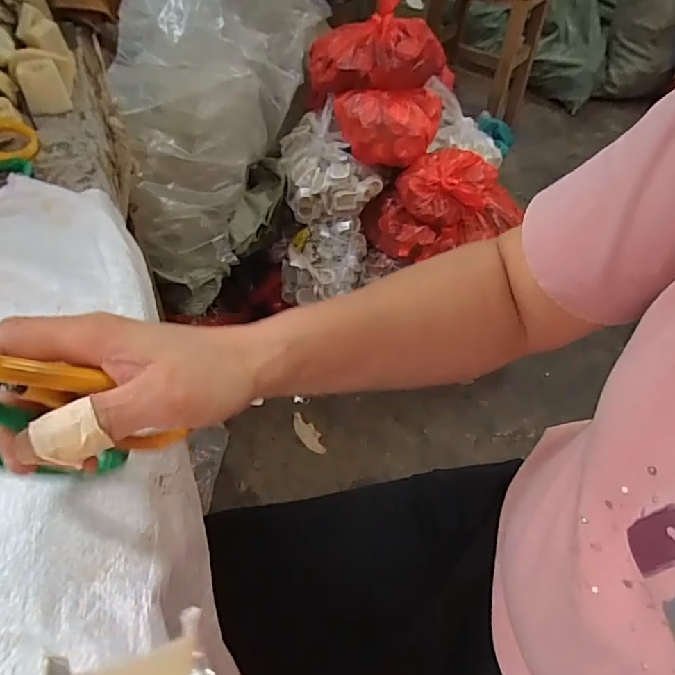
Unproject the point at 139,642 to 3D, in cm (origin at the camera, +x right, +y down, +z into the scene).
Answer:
(-9.5, 14.6, 24.9)

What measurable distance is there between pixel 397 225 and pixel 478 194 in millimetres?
174

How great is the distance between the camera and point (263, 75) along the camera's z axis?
1021mm

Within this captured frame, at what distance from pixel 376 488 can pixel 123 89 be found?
826mm

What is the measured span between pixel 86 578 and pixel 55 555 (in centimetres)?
2.0

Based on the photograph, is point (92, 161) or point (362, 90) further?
point (362, 90)

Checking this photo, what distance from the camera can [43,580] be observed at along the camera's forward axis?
0.259 metres

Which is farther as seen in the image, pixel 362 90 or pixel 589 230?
pixel 362 90

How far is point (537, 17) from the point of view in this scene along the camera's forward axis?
5.838ft

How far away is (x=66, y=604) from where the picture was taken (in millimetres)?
255

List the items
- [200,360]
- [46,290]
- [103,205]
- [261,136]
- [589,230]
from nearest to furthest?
[200,360]
[589,230]
[46,290]
[103,205]
[261,136]

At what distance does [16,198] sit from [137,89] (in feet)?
1.932

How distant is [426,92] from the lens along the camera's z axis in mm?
1090

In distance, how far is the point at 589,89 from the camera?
228.4 centimetres

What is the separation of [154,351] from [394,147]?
941mm

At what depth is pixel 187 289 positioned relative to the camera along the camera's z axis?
1.010 metres

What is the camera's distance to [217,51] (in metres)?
0.912

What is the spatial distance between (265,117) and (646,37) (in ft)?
6.937

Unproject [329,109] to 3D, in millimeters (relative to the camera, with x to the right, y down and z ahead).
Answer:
(-17, -486, 1106)

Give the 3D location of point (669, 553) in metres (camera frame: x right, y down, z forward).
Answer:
(0.129, 0.084, 0.202)

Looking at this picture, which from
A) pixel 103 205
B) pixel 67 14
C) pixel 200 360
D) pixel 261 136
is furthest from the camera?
pixel 261 136

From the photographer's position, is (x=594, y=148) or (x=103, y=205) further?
(x=594, y=148)

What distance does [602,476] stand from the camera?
0.235 metres
